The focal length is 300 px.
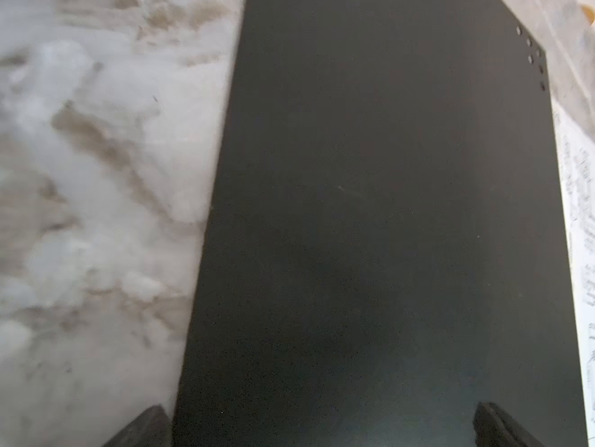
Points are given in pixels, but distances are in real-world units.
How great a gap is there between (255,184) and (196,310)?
47 millimetres

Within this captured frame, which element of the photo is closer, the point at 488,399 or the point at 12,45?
the point at 12,45

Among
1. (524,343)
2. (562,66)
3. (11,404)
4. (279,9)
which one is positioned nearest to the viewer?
(11,404)

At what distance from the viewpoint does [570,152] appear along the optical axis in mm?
289

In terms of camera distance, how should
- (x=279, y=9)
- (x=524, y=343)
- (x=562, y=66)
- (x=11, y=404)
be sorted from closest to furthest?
1. (x=11, y=404)
2. (x=279, y=9)
3. (x=524, y=343)
4. (x=562, y=66)

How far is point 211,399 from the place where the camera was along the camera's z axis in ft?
0.322

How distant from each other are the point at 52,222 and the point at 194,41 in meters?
0.076

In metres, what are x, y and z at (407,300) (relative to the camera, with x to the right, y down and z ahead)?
(0.054, 0.036, 0.142)

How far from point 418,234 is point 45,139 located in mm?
150

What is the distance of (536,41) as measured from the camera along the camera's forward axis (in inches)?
10.87

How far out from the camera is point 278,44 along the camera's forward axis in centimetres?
13.6

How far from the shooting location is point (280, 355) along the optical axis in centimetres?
11.0

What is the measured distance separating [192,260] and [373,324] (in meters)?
0.080

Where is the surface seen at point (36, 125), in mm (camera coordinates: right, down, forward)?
(-74, -26, 96)

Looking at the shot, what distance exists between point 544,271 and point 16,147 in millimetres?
304

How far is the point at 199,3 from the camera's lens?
12.5cm

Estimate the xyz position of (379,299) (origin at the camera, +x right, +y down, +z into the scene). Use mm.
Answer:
(38, 33, 134)

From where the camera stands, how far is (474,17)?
22.0 cm

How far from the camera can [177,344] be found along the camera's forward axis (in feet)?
0.324

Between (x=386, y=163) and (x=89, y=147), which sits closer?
(x=89, y=147)

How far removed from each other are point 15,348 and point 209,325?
4.8 cm

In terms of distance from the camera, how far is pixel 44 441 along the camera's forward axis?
3.19 inches

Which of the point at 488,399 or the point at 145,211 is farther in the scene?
the point at 488,399
